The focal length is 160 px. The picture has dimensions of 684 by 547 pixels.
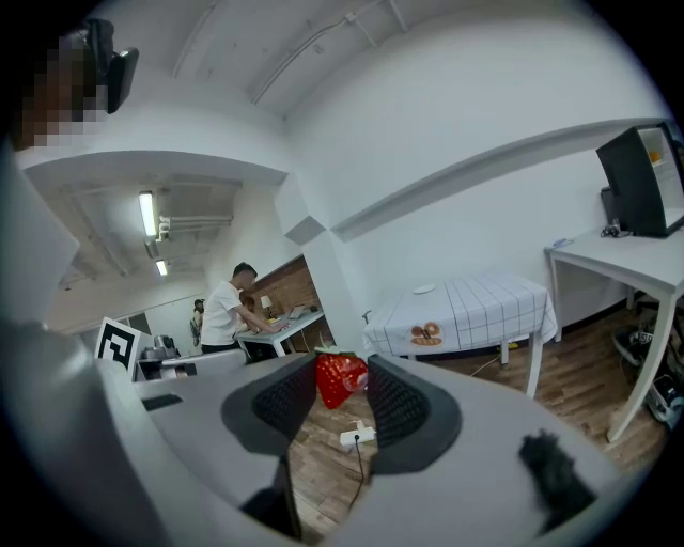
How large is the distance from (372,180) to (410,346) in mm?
1140

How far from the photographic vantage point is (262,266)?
2.22 meters

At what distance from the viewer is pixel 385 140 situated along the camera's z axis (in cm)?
100.4

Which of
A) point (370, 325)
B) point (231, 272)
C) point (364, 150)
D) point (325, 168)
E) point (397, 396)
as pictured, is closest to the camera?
point (397, 396)

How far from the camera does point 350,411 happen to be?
1.03m

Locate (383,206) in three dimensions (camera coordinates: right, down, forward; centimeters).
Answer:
(32.1, -54.5, 126.8)

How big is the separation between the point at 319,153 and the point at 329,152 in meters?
0.13

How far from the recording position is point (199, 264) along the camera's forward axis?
4134 millimetres

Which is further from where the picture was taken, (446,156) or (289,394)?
(446,156)

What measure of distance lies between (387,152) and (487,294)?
113.1 cm

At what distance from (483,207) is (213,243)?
4.95 meters

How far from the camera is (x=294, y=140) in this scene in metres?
1.45

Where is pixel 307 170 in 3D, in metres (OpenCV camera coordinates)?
(-0.369, -1.011, 1.425)

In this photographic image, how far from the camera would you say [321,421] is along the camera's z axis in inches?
39.62

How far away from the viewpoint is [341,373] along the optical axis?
0.321ft

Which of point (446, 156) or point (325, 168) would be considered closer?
point (446, 156)

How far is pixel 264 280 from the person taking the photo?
96.11 inches

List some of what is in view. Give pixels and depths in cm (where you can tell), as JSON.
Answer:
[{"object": "small white plate", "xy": [425, 287], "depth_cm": 101.8}, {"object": "red strawberry", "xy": [340, 377], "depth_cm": 9.7}, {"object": "monitor", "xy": [641, 175]}]
